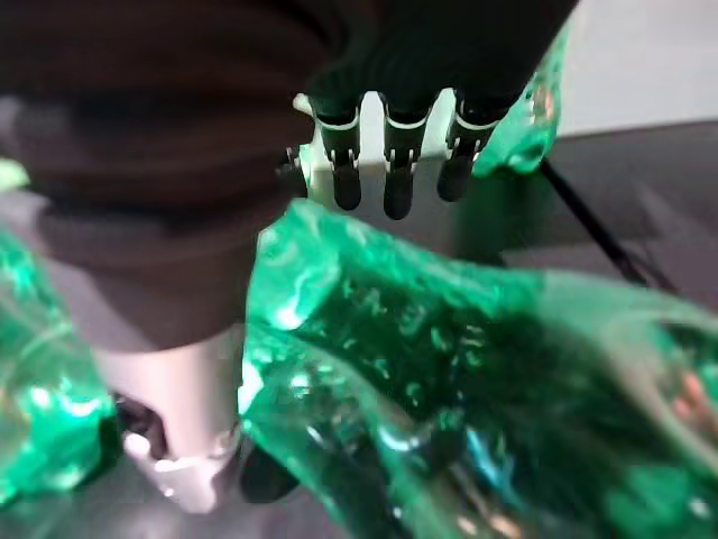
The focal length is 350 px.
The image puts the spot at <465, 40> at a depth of 6.3 cm.
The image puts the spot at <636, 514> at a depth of 11.4 cm.
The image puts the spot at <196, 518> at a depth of 14.0 cm.
